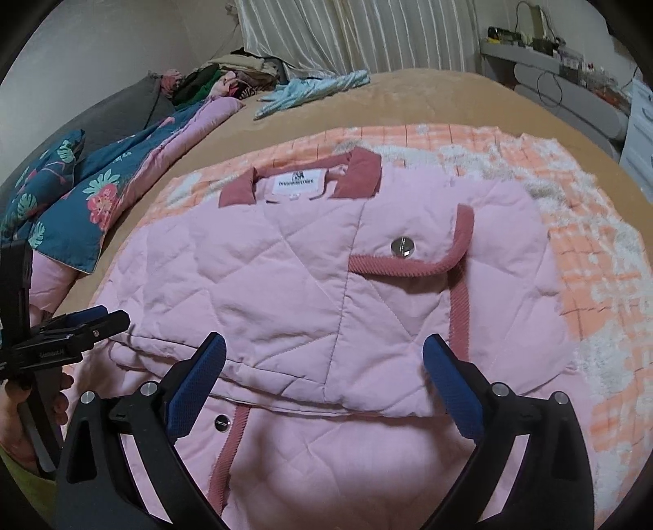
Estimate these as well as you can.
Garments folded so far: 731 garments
<question>From where the camera stands, is pixel (349, 109) or the metal snap at (401, 247) closer?</question>
<answer>the metal snap at (401, 247)</answer>
<question>How far are the metal snap at (401, 247) and the jacket at (285, 285) from each other?</question>
<answer>8 cm</answer>
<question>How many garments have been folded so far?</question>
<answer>So far, 731 garments have been folded.</answer>
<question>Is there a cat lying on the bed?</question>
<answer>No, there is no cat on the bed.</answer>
<question>What distance is the jacket at (285, 285) from the camera at?</question>
<answer>16 cm</answer>
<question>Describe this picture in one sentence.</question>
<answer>A pink quilted jacket lies folded on a bed over an orange and white blanket, with black gripper arms with blue pads reaching in from the bottom and left.</answer>
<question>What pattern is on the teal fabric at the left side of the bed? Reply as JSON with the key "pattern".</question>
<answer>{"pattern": "floral"}</answer>
<question>In this picture, how far from the camera is pixel (287, 59)?</question>
<answer>180 cm</answer>
